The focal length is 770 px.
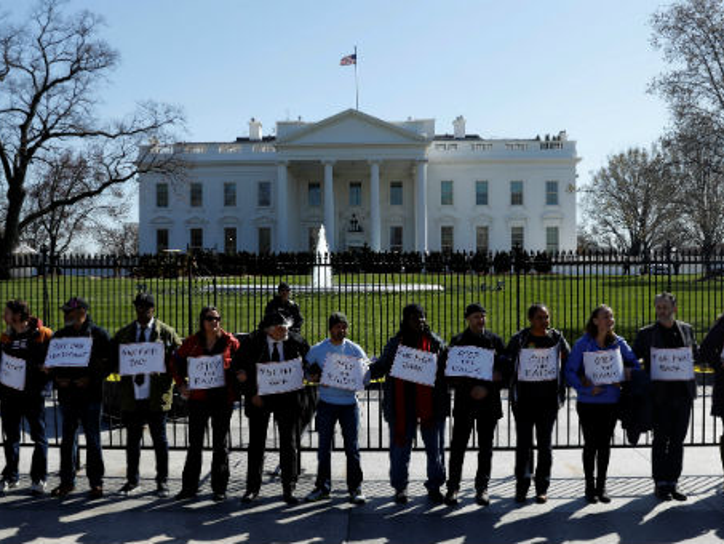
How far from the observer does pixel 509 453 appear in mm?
8497

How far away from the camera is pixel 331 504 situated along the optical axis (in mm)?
6655

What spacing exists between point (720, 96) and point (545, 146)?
1696 inches

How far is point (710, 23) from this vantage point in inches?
766

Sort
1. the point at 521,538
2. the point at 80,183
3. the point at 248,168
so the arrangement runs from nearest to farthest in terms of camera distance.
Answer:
the point at 521,538
the point at 80,183
the point at 248,168

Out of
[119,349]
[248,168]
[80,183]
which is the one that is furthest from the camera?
[248,168]

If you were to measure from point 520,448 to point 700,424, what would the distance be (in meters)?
4.60

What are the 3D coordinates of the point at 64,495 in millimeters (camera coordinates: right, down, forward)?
(-2621, 1966, 6808)

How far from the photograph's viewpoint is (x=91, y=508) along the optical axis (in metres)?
6.54

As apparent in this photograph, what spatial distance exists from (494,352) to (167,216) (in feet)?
192

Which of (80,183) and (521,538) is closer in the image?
(521,538)

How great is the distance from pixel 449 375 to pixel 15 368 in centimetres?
380

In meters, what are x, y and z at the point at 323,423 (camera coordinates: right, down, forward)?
(-0.33, 1.31, 6.73)

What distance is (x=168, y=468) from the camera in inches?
296

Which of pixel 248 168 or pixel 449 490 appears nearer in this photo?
pixel 449 490

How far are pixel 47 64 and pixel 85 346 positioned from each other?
3940 centimetres

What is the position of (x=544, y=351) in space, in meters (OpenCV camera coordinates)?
(1.54, 0.67, 6.54)

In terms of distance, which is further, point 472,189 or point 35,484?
point 472,189

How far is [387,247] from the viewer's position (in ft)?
202

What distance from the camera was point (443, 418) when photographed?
6748mm

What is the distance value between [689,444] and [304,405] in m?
4.19

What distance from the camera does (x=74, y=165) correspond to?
42732mm

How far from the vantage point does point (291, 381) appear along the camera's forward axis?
6.70 m
